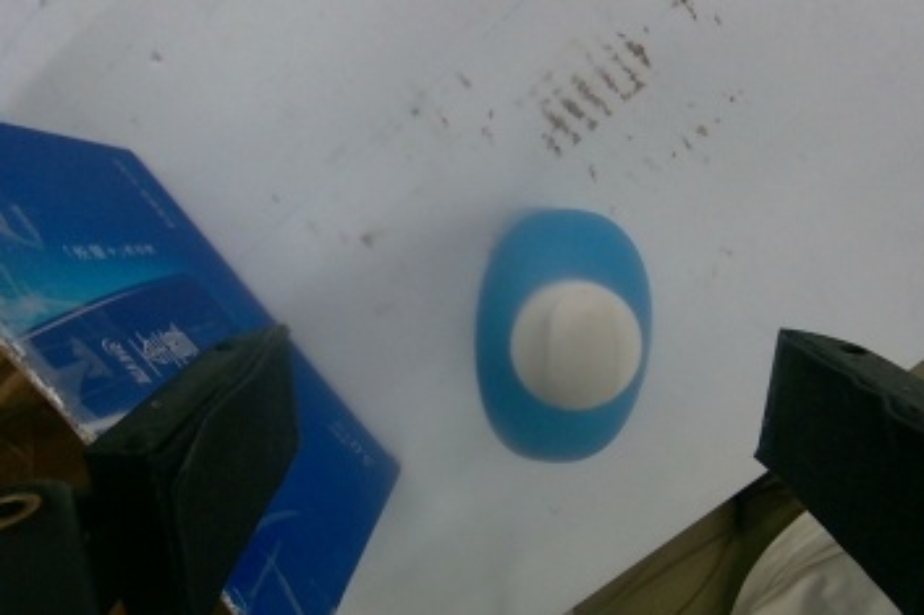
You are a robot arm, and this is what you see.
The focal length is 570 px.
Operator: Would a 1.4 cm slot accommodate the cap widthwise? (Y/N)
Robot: N
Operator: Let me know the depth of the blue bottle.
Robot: 16.9 cm
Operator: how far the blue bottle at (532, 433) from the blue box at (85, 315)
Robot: 16.8 cm
